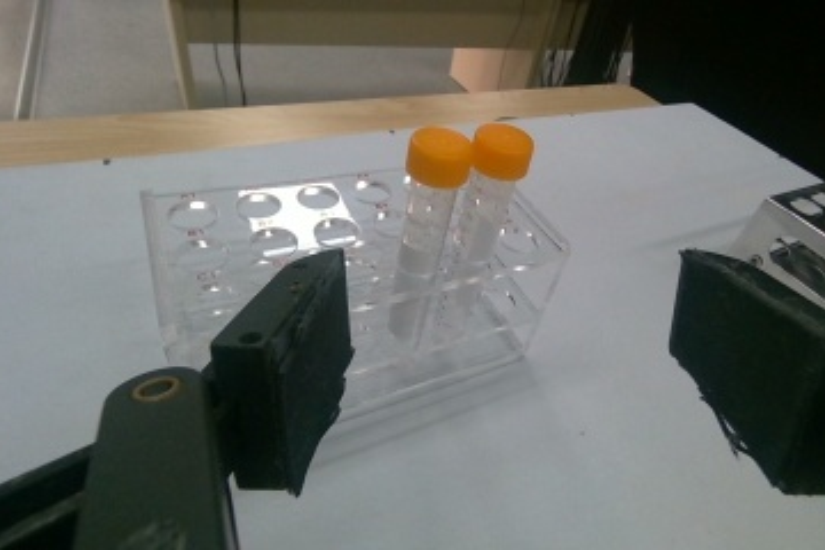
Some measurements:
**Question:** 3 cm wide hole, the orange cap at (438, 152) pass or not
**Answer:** Yep.

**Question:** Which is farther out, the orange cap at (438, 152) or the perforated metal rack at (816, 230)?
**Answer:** The perforated metal rack is the more distant one.

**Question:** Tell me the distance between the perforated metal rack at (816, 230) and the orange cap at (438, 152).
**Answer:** Approximately 22.8 cm.

